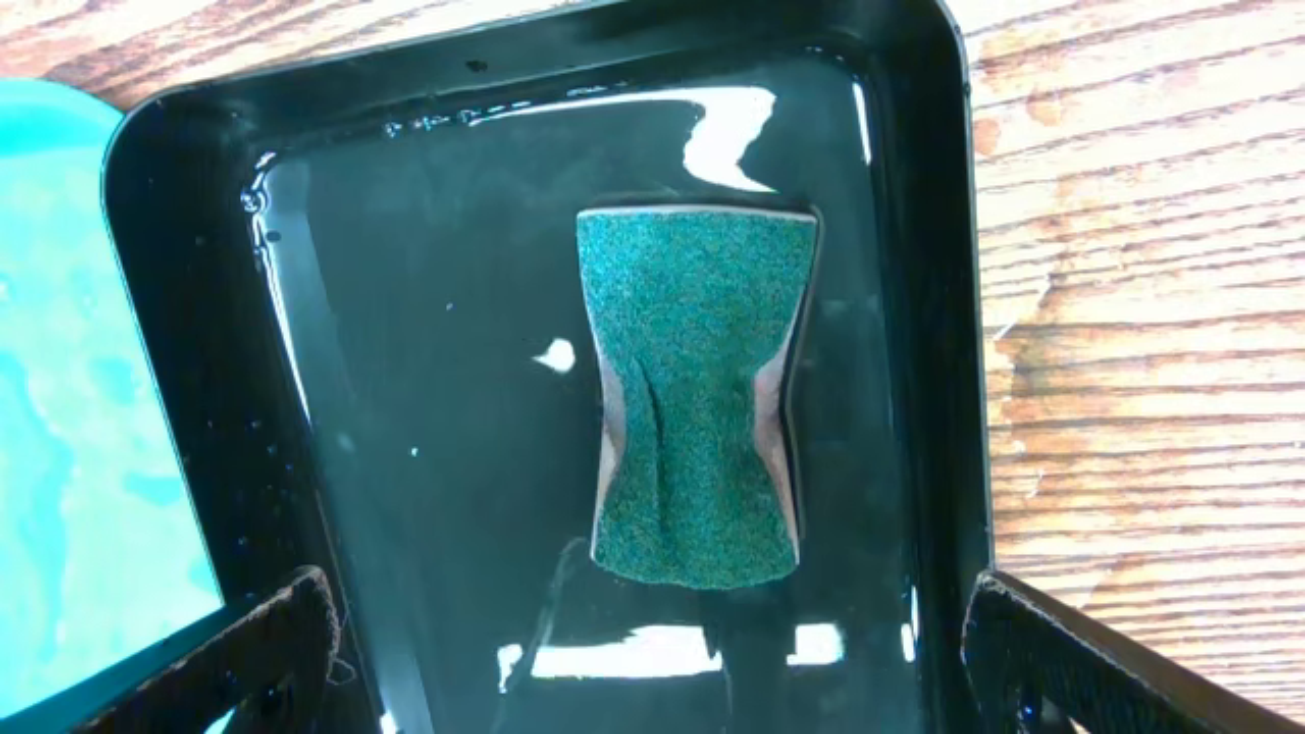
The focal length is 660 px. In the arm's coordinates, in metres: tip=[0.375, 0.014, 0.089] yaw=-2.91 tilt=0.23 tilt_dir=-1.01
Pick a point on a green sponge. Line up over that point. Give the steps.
Green sponge: pixel (694, 388)
Where the gripper would land: (668, 452)
Gap right in the image ≈ 0.006 m
Gap up in the image ≈ 0.016 m
Image right, in the arm's axes = (cos(yaw), sin(yaw)) = (cos(-2.91), sin(-2.91)) = (-0.973, -0.230)
Image up, in the arm's axes = (-sin(yaw), cos(yaw)) = (0.230, -0.973)
Move = gap right × image right + gap up × image up = 0.006 × (-0.973, -0.230) + 0.016 × (0.230, -0.973) = (-0.002, -0.017) m
New position = tip + move = (0.375, 0.014) + (-0.002, -0.017) = (0.373, -0.003) m
Length of the move = √((-0.002)² + (-0.017)²) = 0.017 m
Already lined up (within 0.02 m)? 0.017 < 0.02, so yes
